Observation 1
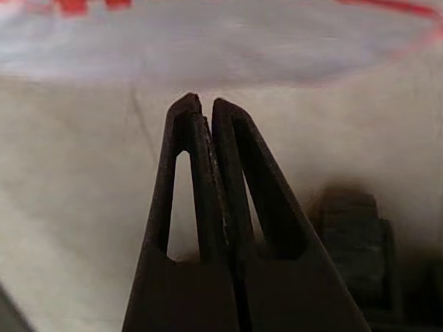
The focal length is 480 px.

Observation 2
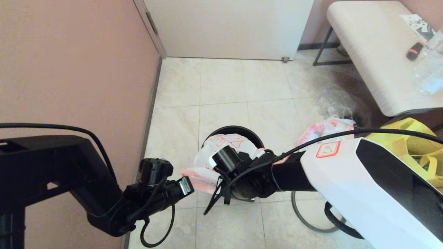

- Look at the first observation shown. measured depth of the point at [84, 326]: 861 mm
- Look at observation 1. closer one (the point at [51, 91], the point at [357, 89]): the point at [357, 89]
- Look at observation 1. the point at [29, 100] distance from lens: 537 mm
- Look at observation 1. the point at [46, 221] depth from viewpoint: 679 mm
